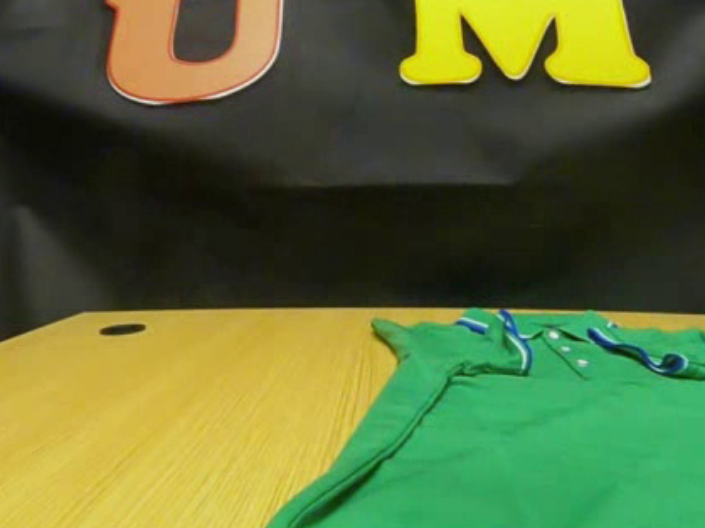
Where along the depth axis is point x=503, y=110, counting from the camera in cm? Answer in JSON.
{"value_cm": 66.1}
From the camera, how far is point x=81, y=375 in cm? Answer in JSON.
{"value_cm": 39.1}
How far away does point x=138, y=217 sit from the point where this was shot in cm? Answer in JSON.
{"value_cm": 73.8}
Can you estimate how far point x=81, y=375 is from point x=145, y=143 in cm? Answer in JSON.
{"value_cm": 44.1}
Find the depth of point x=145, y=143. Give it in cm. Answer in JSON.
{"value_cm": 70.9}
Is point x=199, y=293 more than 60 cm from where the picture was taken? Answer in JSON.
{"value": true}
What's the camera's distance to point x=460, y=226 in cm? Answer in JSON.
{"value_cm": 68.2}
Not the pixel distance, the real one: how far is point x=138, y=217 from point x=199, y=293 in cm? Answer in JSON.
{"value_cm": 15.7}
